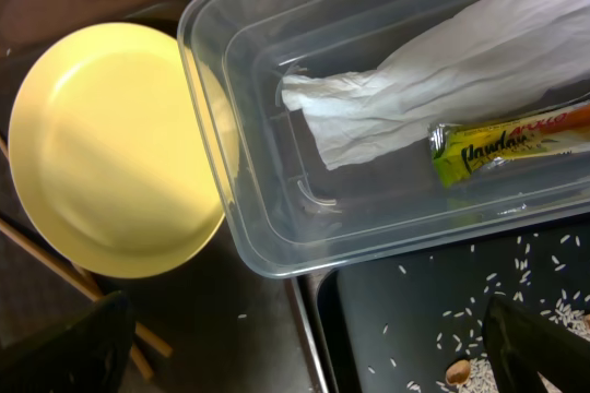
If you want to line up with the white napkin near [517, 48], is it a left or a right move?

right

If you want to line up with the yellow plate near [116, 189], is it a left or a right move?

left

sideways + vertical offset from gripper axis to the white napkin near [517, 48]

right: 12.7cm, up: 6.4cm

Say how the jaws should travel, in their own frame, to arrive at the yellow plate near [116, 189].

left: 15.2cm, down: 4.2cm, forward: 18.7cm

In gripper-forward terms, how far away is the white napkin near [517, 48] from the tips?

15.8cm

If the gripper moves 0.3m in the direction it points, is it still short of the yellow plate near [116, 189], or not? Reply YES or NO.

NO

